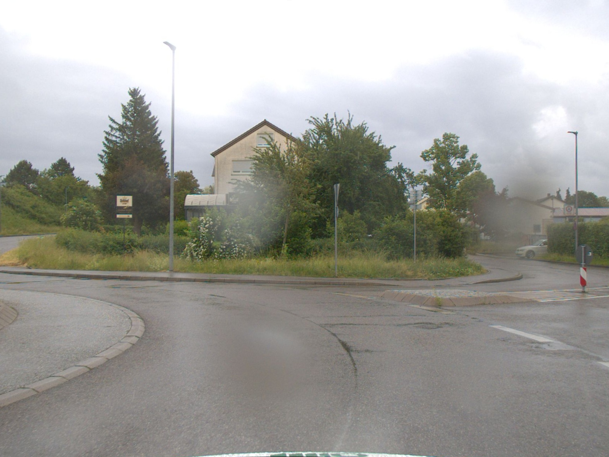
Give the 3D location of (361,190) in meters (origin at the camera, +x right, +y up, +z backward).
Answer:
(3.28, 2.04, -35.26)

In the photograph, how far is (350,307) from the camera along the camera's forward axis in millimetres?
12214

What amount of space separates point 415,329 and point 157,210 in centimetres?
4643

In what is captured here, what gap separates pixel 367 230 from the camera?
109ft

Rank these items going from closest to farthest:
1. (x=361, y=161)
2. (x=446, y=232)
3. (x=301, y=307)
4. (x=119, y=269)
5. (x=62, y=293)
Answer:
1. (x=301, y=307)
2. (x=62, y=293)
3. (x=119, y=269)
4. (x=446, y=232)
5. (x=361, y=161)

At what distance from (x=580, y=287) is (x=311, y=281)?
8216mm

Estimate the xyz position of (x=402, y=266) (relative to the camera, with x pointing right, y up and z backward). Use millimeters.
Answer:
(3818, -1423, -24196)

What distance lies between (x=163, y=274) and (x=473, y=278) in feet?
38.5

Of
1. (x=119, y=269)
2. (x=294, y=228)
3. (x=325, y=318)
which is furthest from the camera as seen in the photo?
(x=294, y=228)

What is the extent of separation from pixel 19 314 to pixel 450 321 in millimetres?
7287

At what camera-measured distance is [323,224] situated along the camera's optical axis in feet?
115

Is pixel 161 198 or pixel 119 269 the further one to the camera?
pixel 161 198

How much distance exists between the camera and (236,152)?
210ft

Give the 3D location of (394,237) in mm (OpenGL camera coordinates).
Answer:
(4141, -403, -28499)

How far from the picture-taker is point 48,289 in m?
15.2

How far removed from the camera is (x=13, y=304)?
1115cm

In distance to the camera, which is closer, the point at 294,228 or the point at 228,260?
the point at 228,260

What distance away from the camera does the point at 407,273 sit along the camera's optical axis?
23.9 m

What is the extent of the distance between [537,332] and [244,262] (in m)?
14.3

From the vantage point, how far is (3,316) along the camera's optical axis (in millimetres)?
9062

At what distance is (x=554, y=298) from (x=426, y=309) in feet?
15.9

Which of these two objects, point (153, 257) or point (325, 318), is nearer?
point (325, 318)

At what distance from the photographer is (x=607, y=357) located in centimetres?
807
